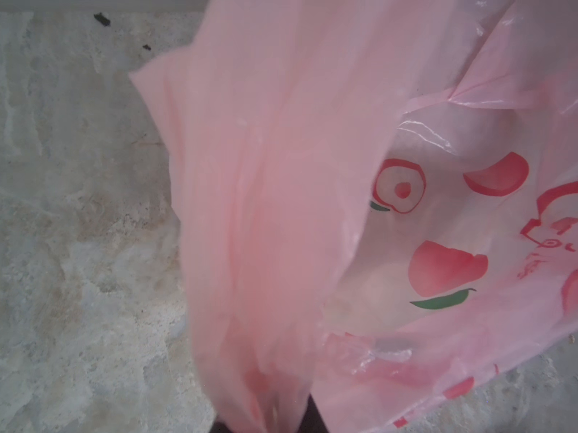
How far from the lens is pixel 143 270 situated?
0.537 feet

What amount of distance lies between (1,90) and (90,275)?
0.130 metres

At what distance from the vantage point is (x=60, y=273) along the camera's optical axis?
0.151 meters

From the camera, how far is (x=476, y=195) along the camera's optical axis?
23.1 centimetres

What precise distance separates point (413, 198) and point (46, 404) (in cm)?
31.0

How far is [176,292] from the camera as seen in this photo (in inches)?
6.60

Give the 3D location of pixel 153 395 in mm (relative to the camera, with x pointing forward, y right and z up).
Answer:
(158, -95, -118)

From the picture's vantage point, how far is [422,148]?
0.734ft

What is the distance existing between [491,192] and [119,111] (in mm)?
311

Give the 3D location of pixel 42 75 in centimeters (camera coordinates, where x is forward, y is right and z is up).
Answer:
(15.7, -17.0, 9.1)

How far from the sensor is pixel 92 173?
0.527 feet

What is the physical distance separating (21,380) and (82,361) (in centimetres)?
3.8

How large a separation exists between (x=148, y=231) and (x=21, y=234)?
0.262 ft

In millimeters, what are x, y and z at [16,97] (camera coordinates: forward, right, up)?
(152, -184, 76)

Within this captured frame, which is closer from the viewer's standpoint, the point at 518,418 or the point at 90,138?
the point at 90,138

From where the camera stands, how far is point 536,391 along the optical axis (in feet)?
0.763

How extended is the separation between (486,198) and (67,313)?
13.49 inches

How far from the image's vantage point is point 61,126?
158 mm

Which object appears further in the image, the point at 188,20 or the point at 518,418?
the point at 518,418

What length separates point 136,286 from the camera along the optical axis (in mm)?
162

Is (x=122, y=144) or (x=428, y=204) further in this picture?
(x=428, y=204)
